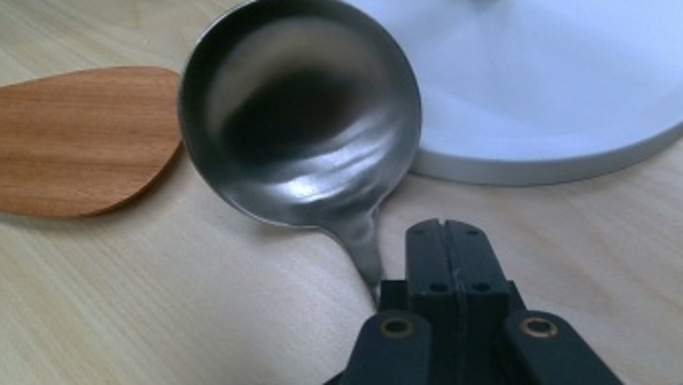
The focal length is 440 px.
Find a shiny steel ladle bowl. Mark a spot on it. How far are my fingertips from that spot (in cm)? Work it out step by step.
Where the fingertips would meet: pixel (438, 254), depth ~ 11.2 cm
Shiny steel ladle bowl: pixel (303, 115), depth ~ 13.1 cm
Ahead = object depth - fingertip depth = 13.1 - 11.2 = 1.9 cm
Right of the fingertips ~ -3.9 cm
Down from the fingertips ~ -4.0 cm
Straight-line distance = sqrt(ahead**2 + right**2 + down**2) = sqrt(1.9**2 + (-3.9)**2 + (-4.0)**2) = 5.9 cm
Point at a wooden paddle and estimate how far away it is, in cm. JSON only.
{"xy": [77, 130], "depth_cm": 16.4}
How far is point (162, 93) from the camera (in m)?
0.173
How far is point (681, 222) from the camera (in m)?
0.145
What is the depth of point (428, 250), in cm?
8.9
